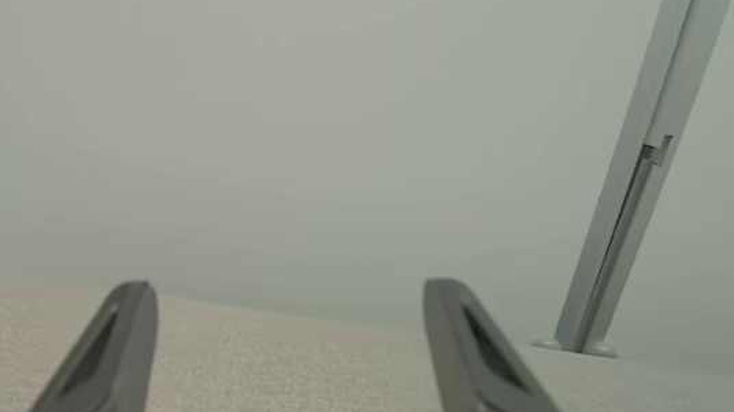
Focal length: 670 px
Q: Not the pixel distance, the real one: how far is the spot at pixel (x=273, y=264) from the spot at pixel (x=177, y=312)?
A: 30.2 cm.
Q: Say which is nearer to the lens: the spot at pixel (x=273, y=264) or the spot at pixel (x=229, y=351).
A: The spot at pixel (x=229, y=351).
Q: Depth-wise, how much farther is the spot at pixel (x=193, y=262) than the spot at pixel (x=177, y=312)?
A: 29.2 cm.
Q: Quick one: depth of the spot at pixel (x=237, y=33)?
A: 68.8 cm.
